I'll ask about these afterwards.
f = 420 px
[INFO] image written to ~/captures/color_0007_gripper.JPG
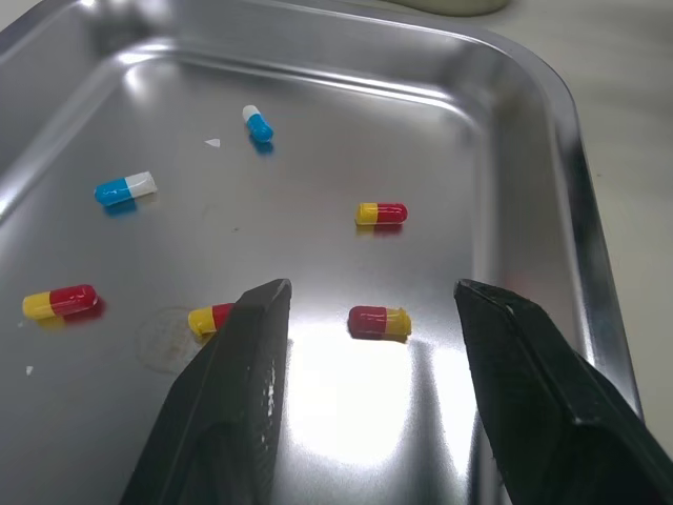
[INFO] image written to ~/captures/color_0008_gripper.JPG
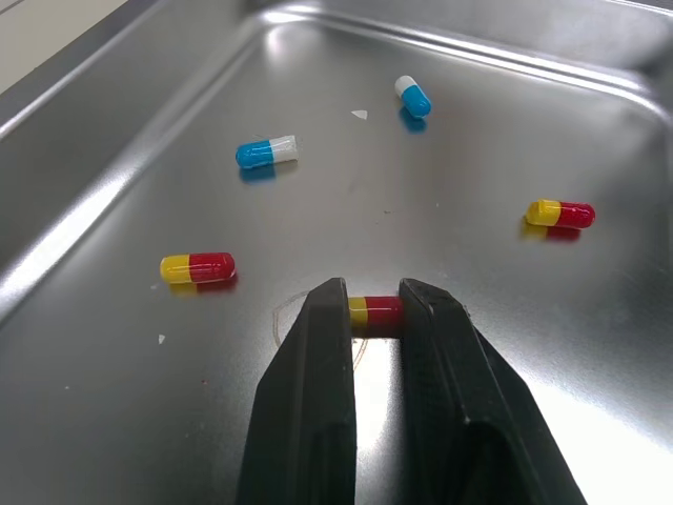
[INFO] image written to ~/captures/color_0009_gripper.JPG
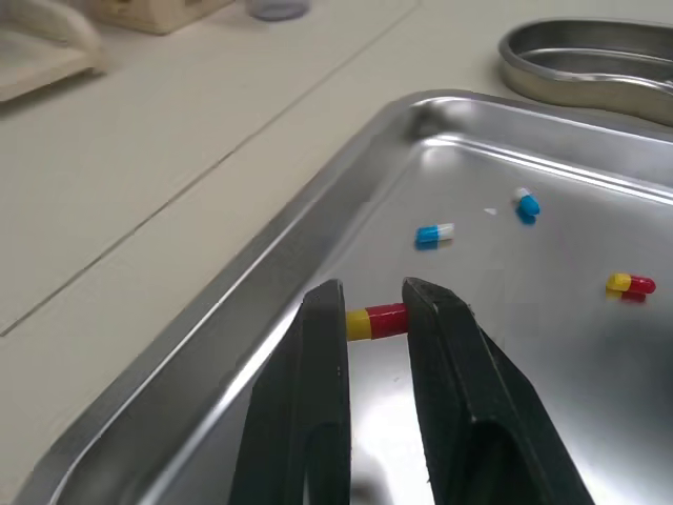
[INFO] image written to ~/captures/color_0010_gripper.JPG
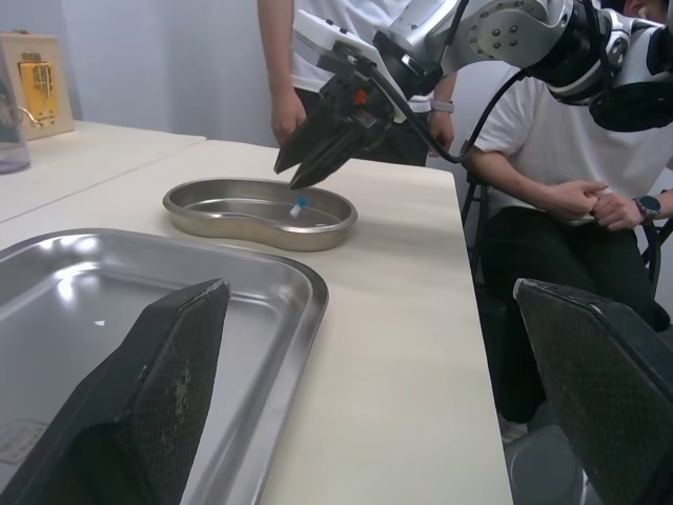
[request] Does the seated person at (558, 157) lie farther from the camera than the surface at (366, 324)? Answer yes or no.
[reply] yes
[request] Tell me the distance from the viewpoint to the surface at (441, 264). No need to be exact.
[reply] 346 millimetres
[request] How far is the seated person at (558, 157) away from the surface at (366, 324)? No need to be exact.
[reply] 872 millimetres
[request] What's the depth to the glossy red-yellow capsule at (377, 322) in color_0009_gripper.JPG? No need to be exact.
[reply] 93 millimetres
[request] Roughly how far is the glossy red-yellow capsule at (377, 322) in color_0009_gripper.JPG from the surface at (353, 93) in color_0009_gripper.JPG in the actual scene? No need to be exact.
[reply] 245 millimetres
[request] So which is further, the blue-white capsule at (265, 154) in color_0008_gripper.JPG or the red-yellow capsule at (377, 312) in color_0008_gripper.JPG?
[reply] the blue-white capsule
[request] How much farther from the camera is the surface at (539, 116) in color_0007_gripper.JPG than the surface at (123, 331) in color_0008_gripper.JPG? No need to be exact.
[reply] 54 millimetres
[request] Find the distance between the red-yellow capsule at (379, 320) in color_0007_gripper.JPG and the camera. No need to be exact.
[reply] 115 millimetres
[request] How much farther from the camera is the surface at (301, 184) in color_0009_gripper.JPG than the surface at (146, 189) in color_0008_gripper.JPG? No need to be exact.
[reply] 112 millimetres
